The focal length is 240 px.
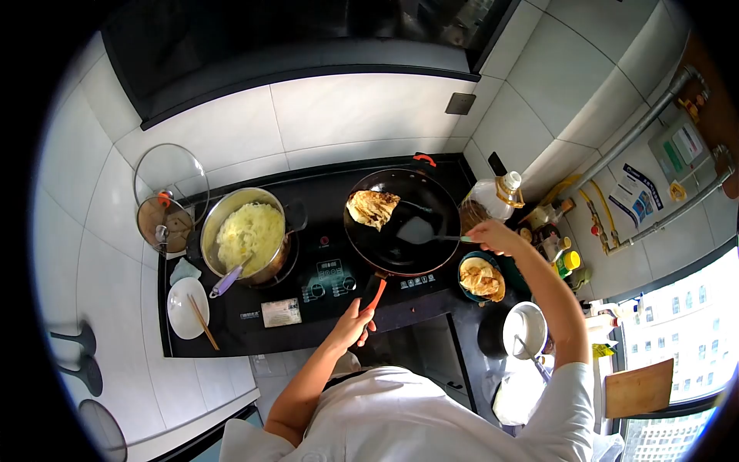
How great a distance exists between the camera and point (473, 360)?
0.679m

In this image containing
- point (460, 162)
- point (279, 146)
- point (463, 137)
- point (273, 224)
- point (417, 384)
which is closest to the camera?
point (417, 384)

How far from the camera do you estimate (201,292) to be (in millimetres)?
545

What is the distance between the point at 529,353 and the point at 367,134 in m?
0.923

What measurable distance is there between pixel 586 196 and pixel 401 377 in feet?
2.790

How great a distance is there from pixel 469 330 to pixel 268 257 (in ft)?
2.142

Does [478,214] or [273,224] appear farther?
[478,214]

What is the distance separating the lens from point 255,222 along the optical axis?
0.570 metres

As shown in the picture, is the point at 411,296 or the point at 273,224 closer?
the point at 273,224

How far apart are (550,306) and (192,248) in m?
0.812

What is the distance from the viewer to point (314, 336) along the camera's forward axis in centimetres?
61.3

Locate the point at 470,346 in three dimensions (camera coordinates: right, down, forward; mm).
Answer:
(249, 368, 697)

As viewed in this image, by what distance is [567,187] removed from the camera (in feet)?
2.565

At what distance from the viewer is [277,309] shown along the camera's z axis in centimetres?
62.2

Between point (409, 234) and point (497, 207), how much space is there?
0.880 feet

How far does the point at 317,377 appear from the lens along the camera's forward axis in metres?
0.347

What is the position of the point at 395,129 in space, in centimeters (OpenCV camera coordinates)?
(-0.3, -36.0, 74.5)

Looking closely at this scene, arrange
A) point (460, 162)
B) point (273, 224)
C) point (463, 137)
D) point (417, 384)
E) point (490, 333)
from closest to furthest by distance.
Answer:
point (417, 384) → point (273, 224) → point (490, 333) → point (463, 137) → point (460, 162)

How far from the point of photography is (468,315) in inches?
28.85

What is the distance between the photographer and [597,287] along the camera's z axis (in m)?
0.770

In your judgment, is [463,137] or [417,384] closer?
[417,384]

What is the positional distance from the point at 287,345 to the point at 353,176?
559 mm

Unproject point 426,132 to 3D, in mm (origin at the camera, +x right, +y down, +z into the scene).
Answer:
(111, -371, 790)
